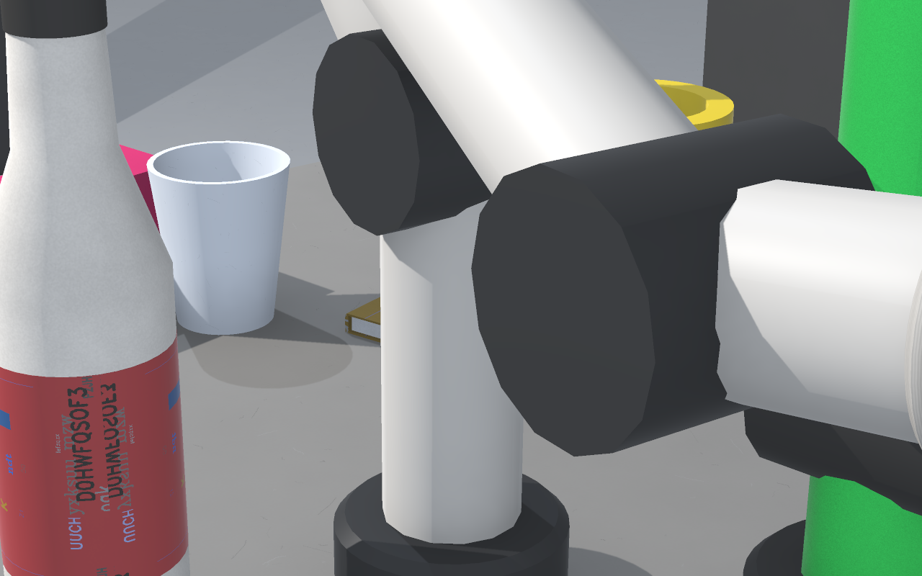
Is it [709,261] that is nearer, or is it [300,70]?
[709,261]

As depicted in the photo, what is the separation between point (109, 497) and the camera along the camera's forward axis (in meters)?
0.54

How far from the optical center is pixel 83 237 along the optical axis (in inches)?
20.32

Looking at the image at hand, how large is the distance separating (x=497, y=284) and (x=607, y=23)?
471.6 cm

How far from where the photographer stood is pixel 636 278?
344 mm

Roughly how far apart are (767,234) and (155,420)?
10.03 inches

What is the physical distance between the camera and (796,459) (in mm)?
554

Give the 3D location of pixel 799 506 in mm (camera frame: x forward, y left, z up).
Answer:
(691, -133, -86)

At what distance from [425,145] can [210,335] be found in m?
0.35

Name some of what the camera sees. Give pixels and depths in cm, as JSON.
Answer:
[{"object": "cup", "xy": [222, 230], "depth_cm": 81.7}]

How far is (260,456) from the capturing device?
2.387 ft

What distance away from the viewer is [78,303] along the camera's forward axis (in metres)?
0.52

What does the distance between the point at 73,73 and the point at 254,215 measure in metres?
0.32

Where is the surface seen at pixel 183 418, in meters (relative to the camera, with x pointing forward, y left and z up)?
(0.759, 0.120, -0.056)

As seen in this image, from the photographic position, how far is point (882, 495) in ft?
1.77

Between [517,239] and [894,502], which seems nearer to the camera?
[517,239]

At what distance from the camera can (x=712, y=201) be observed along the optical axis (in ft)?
1.18

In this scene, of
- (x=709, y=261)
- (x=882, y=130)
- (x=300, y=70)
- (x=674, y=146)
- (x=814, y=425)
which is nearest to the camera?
(x=709, y=261)
